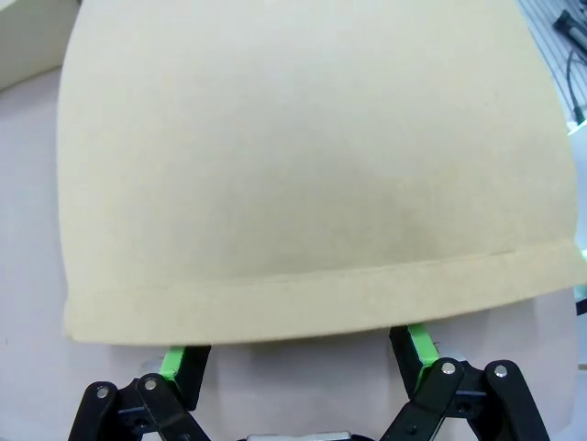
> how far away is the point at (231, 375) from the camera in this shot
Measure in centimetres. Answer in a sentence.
The distance from the camera to the point at (231, 375) is 15 cm.
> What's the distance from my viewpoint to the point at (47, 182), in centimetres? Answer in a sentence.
Looking through the camera, the point at (47, 182) is about 19 cm away.
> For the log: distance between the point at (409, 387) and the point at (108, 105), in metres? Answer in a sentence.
The direct distance between the point at (409, 387) and the point at (108, 105) works out to 0.17 m.
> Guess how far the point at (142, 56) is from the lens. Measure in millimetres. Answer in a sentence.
The camera is separated from the point at (142, 56) by 122 mm.
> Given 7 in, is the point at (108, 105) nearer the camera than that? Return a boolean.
true
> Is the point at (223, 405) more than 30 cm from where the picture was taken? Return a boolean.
false
